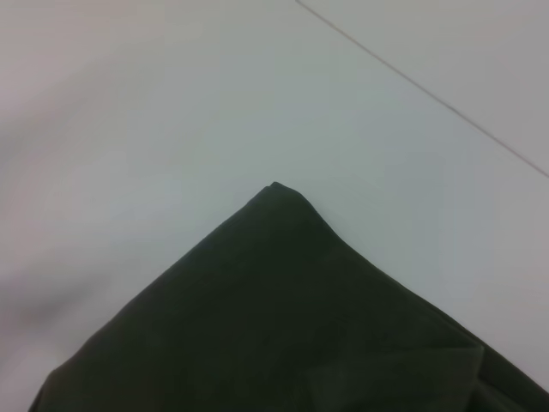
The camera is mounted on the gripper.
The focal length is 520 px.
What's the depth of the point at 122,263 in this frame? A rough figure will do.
0.33 m

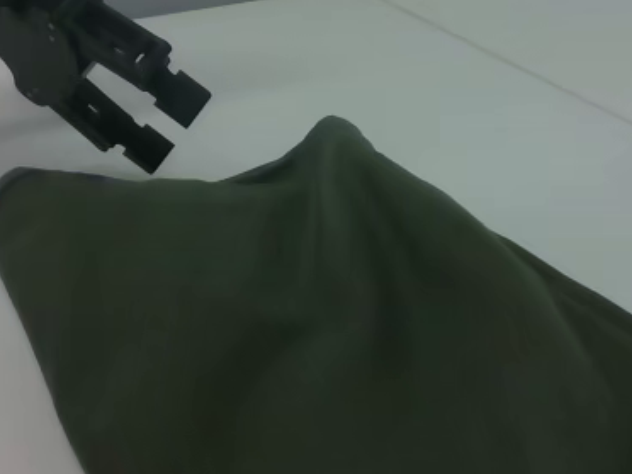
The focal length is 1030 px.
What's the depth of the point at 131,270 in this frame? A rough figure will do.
0.45 m

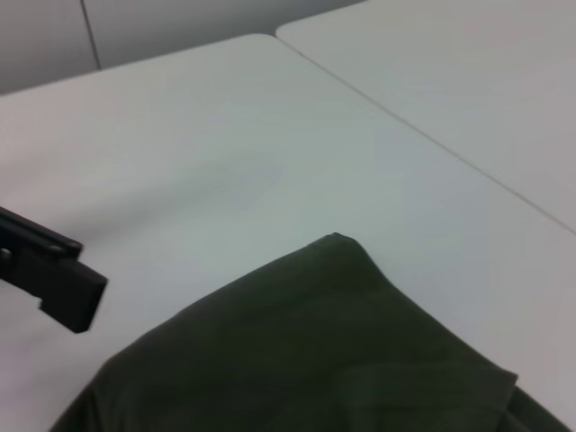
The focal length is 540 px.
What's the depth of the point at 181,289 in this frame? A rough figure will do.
0.38 m

